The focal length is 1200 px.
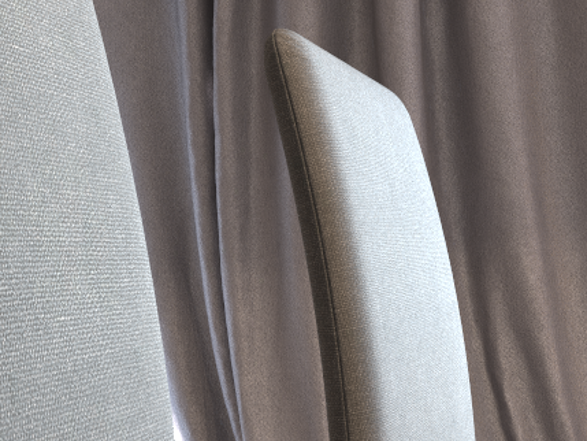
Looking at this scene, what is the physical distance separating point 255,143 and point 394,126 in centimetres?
212

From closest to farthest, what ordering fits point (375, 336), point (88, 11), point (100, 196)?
point (100, 196)
point (88, 11)
point (375, 336)

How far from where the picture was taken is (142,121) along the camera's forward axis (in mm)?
3332

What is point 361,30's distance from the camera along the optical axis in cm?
316

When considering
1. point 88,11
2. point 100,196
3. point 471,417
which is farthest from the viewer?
point 471,417

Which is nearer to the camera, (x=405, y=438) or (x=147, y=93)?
(x=405, y=438)

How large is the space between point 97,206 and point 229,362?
2.72 m

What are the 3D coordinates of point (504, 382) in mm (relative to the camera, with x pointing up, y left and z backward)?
(-395, -517, -3000)

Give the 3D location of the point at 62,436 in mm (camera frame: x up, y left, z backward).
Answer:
(-70, 76, -405)

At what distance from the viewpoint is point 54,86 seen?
0.45 m

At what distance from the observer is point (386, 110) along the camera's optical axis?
41.4 inches

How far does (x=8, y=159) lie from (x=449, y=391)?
69 centimetres

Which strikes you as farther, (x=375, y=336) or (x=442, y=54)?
(x=442, y=54)

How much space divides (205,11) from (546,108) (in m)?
0.95

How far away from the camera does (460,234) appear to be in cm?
310

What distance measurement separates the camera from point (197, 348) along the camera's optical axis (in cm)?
330

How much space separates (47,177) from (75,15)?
0.09 metres

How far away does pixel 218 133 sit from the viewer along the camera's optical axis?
124 inches

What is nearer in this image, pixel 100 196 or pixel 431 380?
pixel 100 196

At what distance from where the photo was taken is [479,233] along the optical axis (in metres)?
3.05

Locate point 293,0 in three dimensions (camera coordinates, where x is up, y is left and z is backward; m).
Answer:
(0.57, 0.00, -3.08)

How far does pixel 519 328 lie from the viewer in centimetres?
300

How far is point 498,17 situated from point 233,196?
0.82 m
